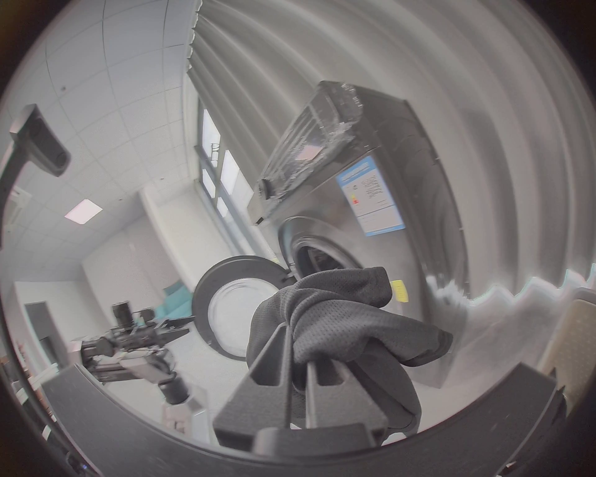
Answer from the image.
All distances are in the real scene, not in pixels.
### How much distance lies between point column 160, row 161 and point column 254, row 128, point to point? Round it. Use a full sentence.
The segment joining point column 160, row 161 and point column 254, row 128 has a length of 267 cm.

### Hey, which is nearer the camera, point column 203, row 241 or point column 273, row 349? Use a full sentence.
In the comparison between point column 203, row 241 and point column 273, row 349, the closer to the camera is point column 273, row 349.

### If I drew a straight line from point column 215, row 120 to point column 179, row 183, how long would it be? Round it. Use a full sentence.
The vector from point column 215, row 120 to point column 179, row 183 has a length of 290 cm.

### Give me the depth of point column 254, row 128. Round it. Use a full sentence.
The camera is separated from point column 254, row 128 by 94 cm.

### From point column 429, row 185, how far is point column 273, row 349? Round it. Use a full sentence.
Taking depth into account, point column 429, row 185 and point column 273, row 349 are 37 cm apart.

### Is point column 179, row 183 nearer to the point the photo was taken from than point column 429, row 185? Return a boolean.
false

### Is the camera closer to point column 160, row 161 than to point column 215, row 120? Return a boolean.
false

